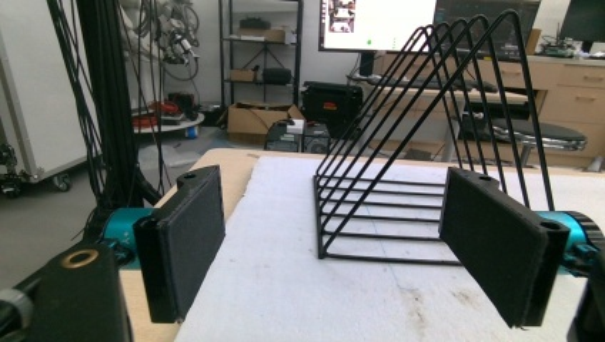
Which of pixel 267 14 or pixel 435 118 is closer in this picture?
pixel 435 118

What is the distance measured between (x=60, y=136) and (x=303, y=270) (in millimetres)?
1983

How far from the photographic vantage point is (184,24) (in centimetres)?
273.5

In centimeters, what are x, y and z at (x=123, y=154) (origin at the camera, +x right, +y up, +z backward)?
(-65.0, 5.9, -111.7)

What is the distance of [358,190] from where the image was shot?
364 mm

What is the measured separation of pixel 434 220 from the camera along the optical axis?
0.999 ft

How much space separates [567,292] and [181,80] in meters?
3.43

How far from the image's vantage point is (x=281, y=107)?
280.0 centimetres

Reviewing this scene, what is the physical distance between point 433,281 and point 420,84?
4.996ft

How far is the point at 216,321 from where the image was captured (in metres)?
0.18

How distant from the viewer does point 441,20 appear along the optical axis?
170.4 cm

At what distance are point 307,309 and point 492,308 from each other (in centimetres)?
12.3

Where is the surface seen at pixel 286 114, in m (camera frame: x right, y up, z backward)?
(-0.137, 0.462, -2.554)

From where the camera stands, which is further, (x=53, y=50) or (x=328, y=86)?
(x=328, y=86)

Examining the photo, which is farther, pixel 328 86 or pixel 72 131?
pixel 328 86

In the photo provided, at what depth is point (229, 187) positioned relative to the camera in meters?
0.39

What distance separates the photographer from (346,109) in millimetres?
2786
